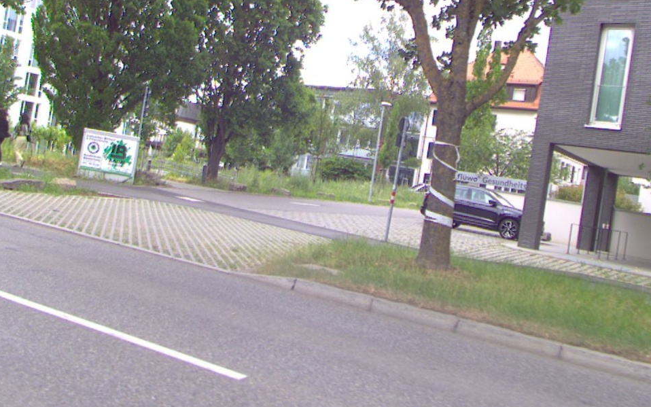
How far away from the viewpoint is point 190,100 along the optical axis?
27.8 m

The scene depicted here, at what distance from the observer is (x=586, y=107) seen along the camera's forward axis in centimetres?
1827

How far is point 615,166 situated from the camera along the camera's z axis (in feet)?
77.0

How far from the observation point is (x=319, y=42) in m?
26.7

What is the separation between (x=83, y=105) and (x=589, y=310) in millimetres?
18251

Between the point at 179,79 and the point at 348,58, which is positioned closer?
the point at 179,79

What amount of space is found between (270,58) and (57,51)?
774cm

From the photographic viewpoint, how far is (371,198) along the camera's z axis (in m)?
33.9

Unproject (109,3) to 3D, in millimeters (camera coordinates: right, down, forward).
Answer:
(-7281, -6470, 21896)

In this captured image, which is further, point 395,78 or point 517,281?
point 395,78

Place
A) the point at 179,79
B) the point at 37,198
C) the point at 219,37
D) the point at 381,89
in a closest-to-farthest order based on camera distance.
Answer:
1. the point at 37,198
2. the point at 179,79
3. the point at 219,37
4. the point at 381,89

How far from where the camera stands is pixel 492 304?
771 centimetres

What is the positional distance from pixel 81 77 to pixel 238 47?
6137 millimetres

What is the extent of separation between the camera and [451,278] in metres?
8.92

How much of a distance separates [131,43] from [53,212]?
1078cm

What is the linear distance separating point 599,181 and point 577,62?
7069mm

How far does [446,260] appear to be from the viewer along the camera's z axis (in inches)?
378

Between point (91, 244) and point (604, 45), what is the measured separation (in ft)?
48.9

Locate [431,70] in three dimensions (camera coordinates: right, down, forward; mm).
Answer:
(1491, -1824, 9508)

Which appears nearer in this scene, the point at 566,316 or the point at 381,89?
the point at 566,316

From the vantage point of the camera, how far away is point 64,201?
1417 centimetres

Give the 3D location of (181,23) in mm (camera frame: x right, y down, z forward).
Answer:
(-5205, -6267, 23706)

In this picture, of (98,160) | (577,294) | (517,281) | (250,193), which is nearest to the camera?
(577,294)
